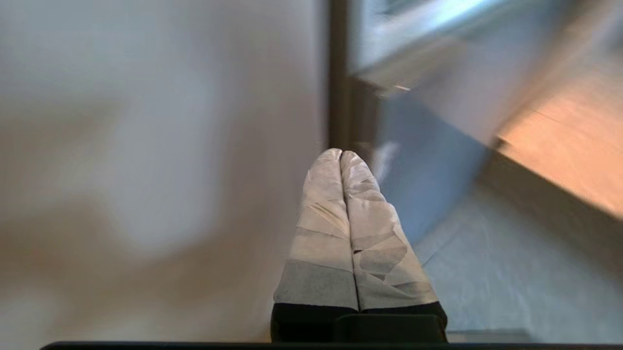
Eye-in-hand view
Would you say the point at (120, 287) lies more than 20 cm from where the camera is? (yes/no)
yes
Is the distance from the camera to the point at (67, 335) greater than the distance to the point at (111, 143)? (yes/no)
yes
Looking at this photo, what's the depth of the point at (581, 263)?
104.6 cm
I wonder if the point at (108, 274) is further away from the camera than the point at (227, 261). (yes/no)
no
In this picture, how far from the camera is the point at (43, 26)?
20.0 cm
